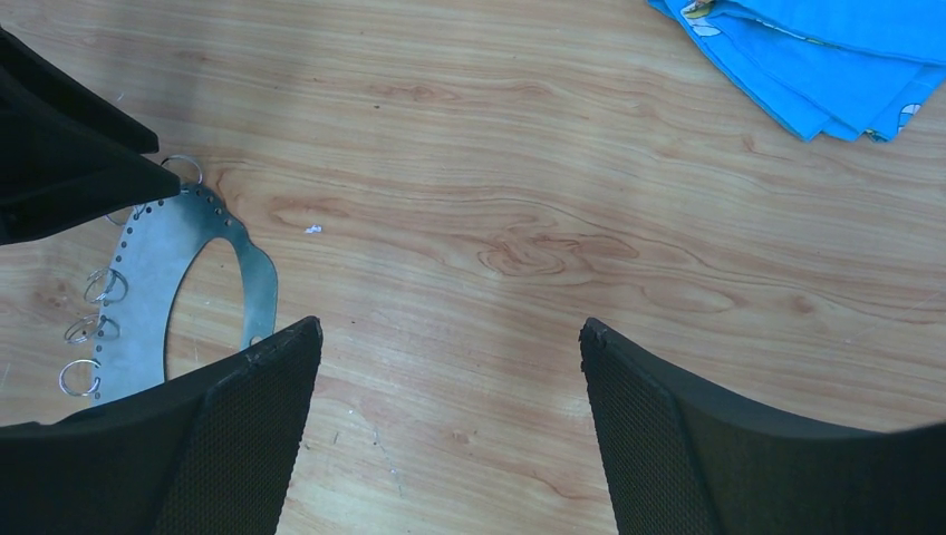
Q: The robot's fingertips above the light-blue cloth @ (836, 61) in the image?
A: No.
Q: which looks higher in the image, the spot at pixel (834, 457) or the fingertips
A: The fingertips.
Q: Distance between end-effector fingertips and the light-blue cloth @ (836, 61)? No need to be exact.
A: 0.23 metres.
